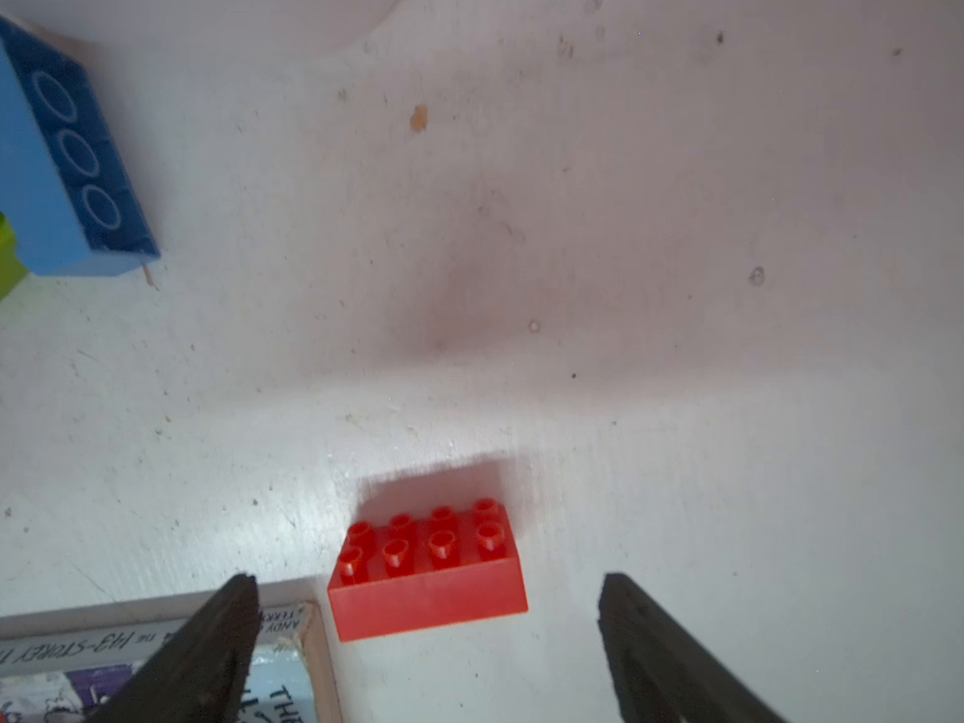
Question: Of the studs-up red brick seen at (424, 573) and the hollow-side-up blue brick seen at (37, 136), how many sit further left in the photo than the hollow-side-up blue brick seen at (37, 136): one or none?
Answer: none

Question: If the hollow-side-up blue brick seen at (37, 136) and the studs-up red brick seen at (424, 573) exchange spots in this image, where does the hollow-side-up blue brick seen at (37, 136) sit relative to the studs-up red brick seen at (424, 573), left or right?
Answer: right

